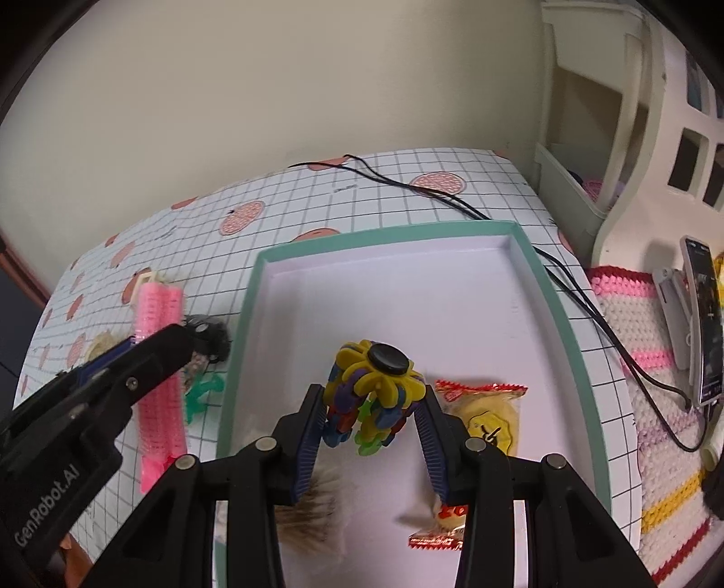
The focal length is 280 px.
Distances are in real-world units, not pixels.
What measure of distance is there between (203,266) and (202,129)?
28.8 cm

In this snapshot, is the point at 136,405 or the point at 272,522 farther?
the point at 136,405

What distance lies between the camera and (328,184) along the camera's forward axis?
1.079 ft

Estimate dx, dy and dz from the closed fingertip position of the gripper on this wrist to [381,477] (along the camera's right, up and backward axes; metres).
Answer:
(0.007, -0.056, -0.014)

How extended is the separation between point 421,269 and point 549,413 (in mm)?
147

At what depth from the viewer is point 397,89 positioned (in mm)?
306

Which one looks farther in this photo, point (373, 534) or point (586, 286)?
point (586, 286)

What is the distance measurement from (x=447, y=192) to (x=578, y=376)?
23.8cm

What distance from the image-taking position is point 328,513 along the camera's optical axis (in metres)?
0.110

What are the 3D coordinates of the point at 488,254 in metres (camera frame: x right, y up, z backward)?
(0.105, 0.056, -0.220)

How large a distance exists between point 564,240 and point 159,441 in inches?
13.72

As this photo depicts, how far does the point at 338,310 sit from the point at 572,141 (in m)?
0.498

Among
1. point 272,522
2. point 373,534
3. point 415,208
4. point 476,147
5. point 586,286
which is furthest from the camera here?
point 476,147

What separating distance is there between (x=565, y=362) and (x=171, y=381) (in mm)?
223

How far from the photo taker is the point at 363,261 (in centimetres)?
23.4

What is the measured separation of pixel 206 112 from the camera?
312 mm

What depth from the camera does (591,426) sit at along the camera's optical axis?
0.377 ft

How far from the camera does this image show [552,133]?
1.009 feet

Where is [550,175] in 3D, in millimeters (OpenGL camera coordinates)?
(290, 228, -327)

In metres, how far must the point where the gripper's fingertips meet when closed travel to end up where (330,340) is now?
0.078

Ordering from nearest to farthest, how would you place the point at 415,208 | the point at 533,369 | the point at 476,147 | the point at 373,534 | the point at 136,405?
the point at 136,405 → the point at 373,534 → the point at 533,369 → the point at 415,208 → the point at 476,147

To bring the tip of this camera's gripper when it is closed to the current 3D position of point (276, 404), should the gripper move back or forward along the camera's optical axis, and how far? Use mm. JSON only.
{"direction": "forward", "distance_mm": 50}

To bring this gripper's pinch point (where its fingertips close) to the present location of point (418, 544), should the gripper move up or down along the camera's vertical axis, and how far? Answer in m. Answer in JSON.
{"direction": "down", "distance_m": 0.076}

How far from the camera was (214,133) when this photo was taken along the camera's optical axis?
34.7 cm

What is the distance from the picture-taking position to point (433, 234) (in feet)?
0.715

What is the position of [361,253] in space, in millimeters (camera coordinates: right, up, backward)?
(-4, 55, -231)

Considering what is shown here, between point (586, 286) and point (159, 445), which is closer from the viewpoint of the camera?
point (159, 445)
